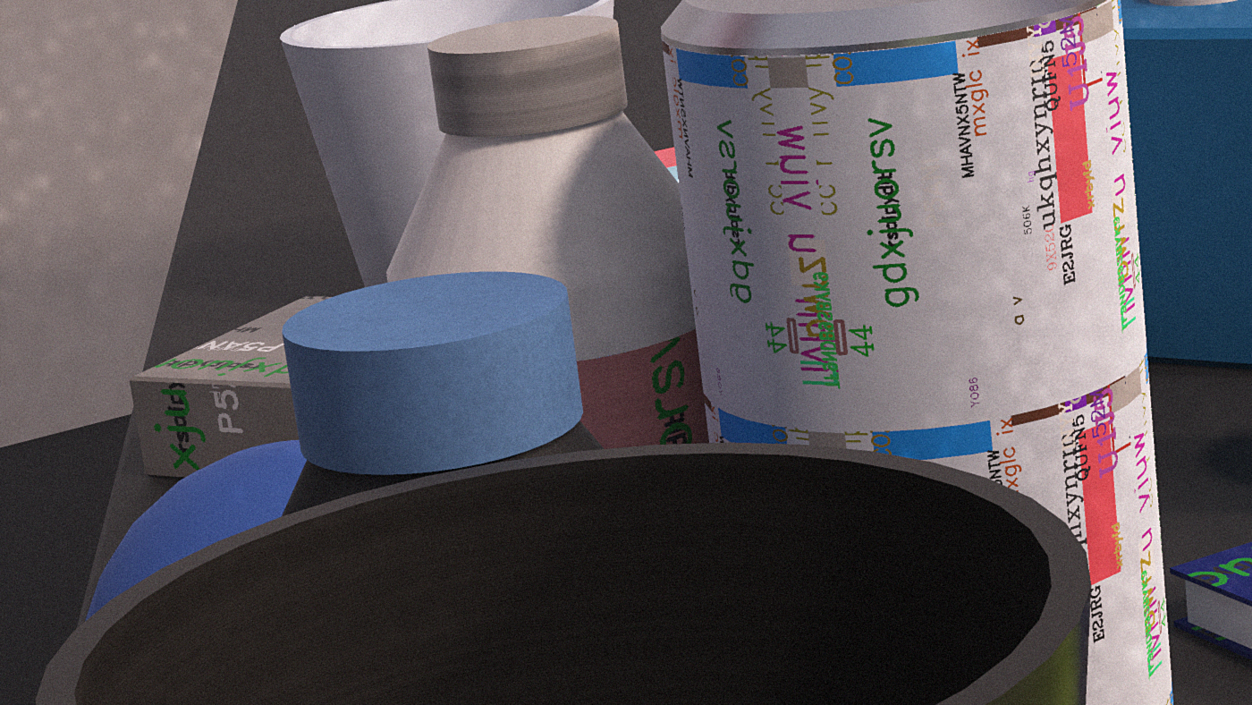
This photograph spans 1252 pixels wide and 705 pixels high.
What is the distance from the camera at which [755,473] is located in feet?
0.847

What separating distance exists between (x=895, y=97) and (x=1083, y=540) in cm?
7.1

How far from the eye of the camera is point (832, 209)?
0.387 m

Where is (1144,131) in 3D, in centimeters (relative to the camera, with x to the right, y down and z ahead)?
(11.2, -4.8, 61.3)

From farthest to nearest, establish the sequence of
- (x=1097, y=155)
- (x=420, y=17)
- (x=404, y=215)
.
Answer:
(x=420, y=17) → (x=404, y=215) → (x=1097, y=155)

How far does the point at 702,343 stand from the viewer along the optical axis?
16.38 inches

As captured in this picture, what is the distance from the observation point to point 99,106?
297.3 cm

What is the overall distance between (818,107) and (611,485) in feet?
0.433

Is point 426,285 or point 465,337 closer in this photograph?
point 465,337

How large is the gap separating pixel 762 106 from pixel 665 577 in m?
0.137

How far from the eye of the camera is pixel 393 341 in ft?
0.936

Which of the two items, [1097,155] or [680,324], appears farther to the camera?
[680,324]

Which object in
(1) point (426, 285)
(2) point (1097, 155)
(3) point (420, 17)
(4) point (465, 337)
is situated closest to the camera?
(4) point (465, 337)

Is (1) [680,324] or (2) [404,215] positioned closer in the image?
(1) [680,324]

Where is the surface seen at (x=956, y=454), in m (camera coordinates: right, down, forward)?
(0.046, 0.014, 0.394)

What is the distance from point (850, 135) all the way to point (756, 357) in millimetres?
37

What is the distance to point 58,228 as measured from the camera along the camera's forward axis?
117.09 inches

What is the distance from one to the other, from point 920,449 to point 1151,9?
26.3 centimetres

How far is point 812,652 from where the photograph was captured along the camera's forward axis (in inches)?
10.17

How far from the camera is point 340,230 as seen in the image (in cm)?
86.6

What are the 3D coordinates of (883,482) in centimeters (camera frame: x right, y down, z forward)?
(2.3, 1.1, 25.0)

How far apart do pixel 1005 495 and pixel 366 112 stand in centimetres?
49.9

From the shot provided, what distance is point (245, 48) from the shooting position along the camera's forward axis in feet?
4.114
